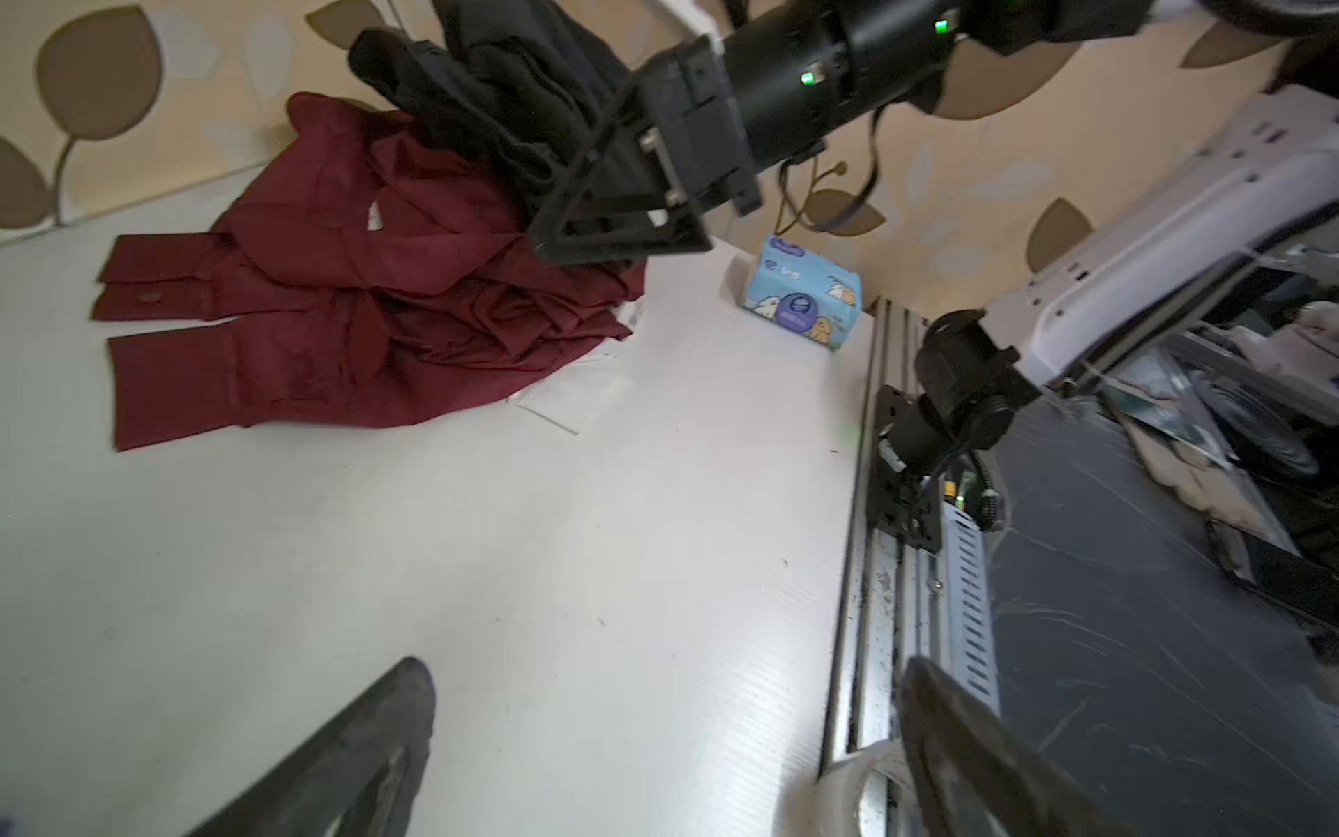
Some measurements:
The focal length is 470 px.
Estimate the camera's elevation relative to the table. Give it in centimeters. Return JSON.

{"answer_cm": 32.0}

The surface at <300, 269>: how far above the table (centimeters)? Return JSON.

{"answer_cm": 2.9}

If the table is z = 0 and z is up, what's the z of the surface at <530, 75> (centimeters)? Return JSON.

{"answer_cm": 17.8}

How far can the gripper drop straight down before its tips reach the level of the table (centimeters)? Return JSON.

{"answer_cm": 21.9}

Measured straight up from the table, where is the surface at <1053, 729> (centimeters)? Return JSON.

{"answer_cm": 0.0}

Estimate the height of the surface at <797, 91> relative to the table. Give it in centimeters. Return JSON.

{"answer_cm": 26.9}

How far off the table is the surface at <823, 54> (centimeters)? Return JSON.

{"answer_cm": 28.2}

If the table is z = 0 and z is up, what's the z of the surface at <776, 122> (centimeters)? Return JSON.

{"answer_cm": 25.7}

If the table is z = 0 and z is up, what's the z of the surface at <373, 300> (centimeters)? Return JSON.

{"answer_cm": 4.5}

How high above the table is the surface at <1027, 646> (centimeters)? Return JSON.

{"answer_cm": 0.0}

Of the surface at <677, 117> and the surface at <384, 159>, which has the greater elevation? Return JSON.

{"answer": "surface at <677, 117>"}

